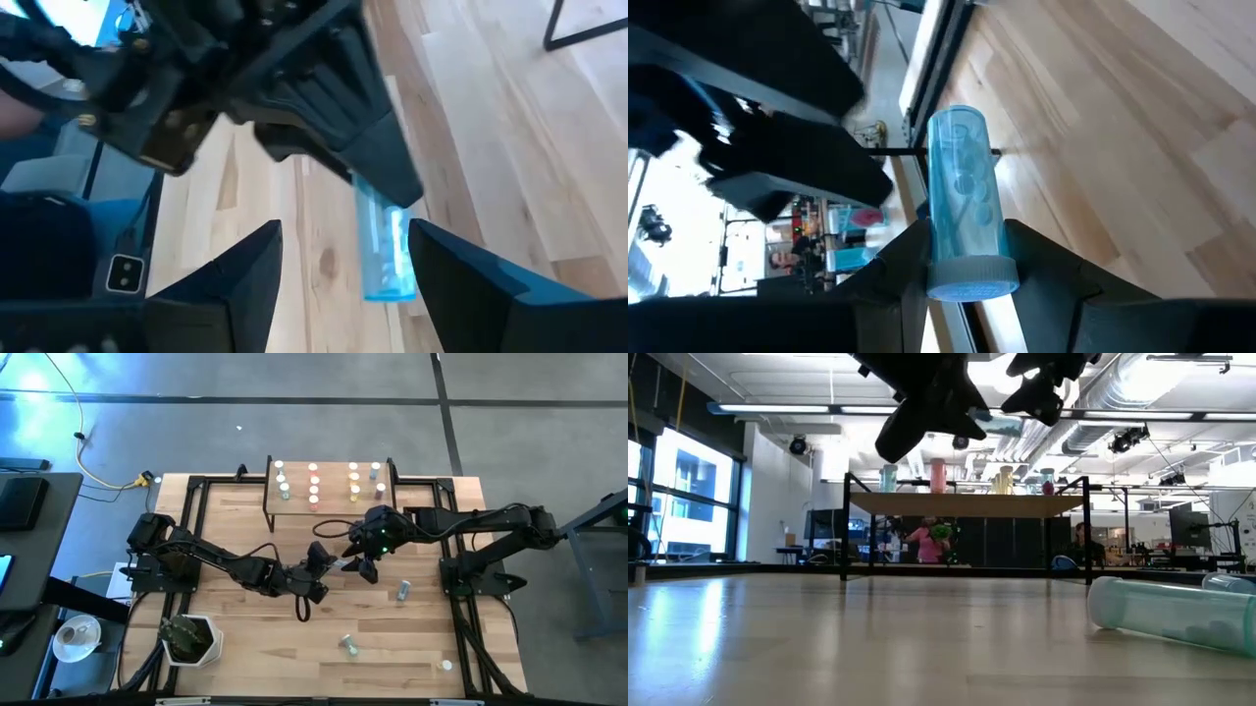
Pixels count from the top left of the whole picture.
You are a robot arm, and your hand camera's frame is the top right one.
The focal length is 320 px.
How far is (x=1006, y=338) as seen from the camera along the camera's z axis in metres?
0.41

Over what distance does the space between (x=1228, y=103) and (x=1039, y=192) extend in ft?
0.59

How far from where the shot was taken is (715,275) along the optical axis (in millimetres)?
3565

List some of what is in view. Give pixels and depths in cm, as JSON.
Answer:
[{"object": "blue medicine bottle", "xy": [964, 201], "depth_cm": 9.7}]

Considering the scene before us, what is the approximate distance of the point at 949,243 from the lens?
0.09 m

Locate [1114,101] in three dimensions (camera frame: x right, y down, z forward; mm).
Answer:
(139, -63, 257)

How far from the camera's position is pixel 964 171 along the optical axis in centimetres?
10.3

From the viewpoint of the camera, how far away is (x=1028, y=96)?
0.36 metres

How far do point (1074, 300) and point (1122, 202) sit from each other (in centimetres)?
22.7

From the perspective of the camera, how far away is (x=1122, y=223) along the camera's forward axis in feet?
0.84

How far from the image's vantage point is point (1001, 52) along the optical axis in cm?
39.8

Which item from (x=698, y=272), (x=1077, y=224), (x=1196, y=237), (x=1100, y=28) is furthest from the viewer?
(x=698, y=272)

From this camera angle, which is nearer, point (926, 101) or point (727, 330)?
point (727, 330)

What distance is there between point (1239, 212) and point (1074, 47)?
185 mm

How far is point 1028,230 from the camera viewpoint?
9.6cm

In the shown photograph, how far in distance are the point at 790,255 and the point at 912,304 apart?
4.16 meters

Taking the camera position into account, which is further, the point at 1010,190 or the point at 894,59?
the point at 894,59

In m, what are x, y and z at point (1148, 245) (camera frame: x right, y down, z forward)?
(0.153, 0.050, 0.237)
